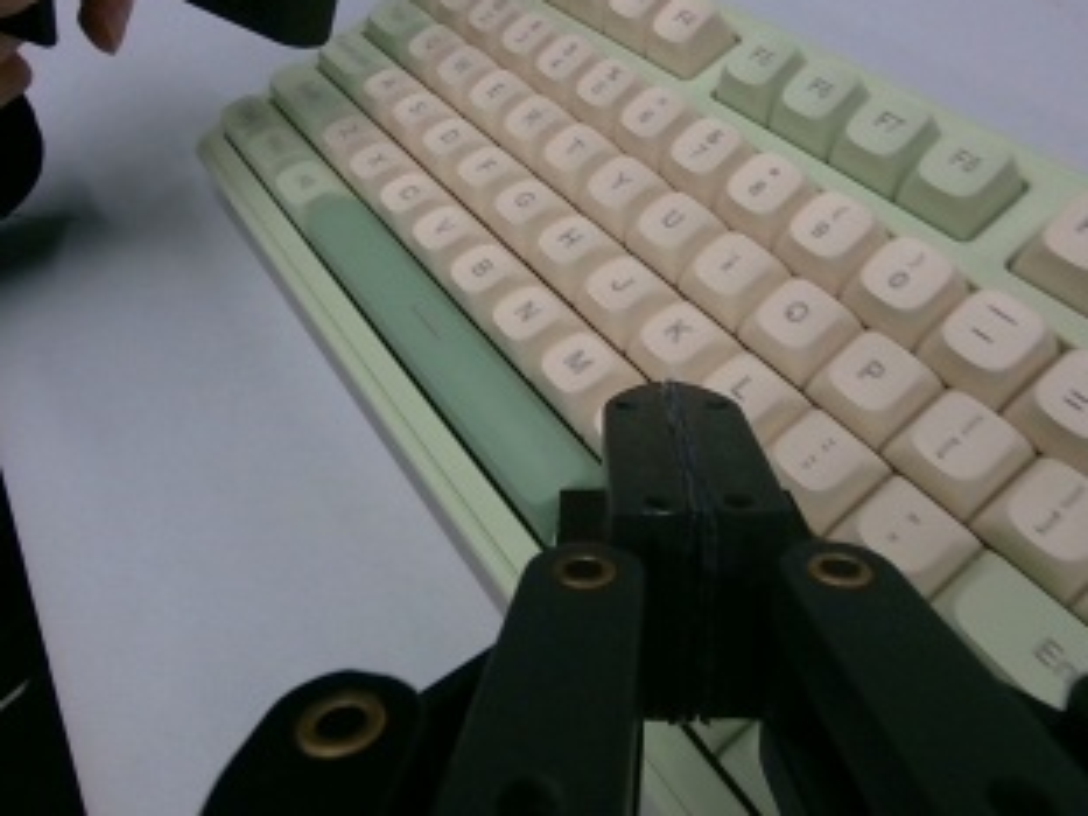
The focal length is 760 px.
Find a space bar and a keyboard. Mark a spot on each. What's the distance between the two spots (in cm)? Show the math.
Space bar: pixel (533, 457), depth ≈ 14.8 cm
Keyboard: pixel (578, 194), depth ≈ 18.6 cm
Difference in the image plane ≈ 6.2 cm
Depth difference = 18.6 - 14.8 = 3.8 cm
Straight-line distance = √(difference in the image plane² + depth difference²) = √(6.2² + 3.8²) = 7.3 cm
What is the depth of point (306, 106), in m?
0.231
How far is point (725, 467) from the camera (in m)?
0.078
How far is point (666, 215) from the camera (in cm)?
17.0
